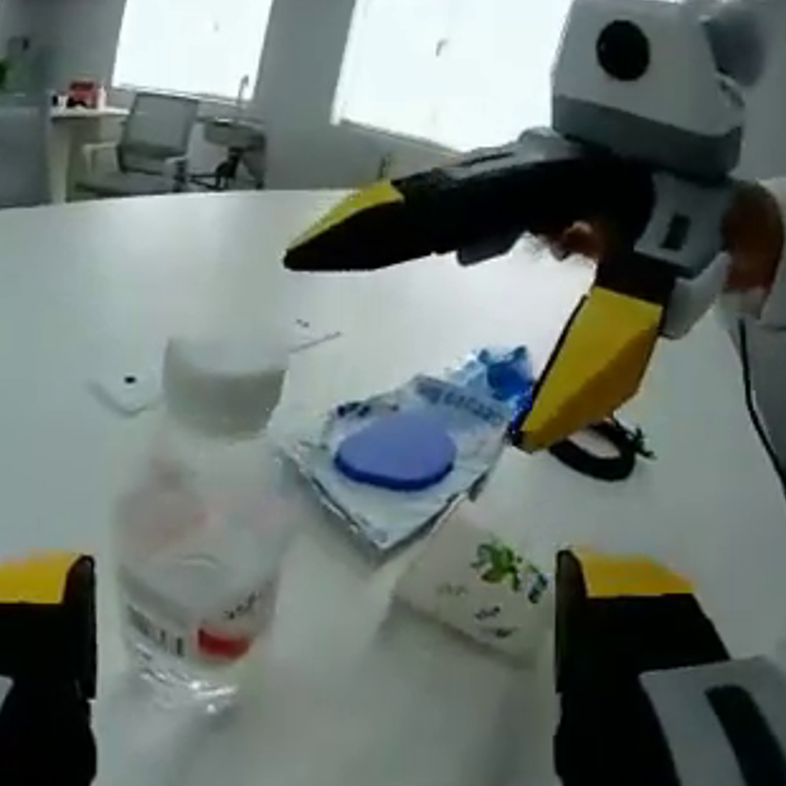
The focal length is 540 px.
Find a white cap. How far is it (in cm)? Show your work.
Position in the image: (221, 381)
Opposite edges: (163, 387), (282, 387)
Apparent span = 282 - 163 = 119 px
Real span ≈ 3.1 cm
Distance = focal length × real span / apparent span = 540 × 3.1 / 119 = 14.1 cm
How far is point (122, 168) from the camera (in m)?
2.935
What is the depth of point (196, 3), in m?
3.350
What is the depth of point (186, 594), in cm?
14.2
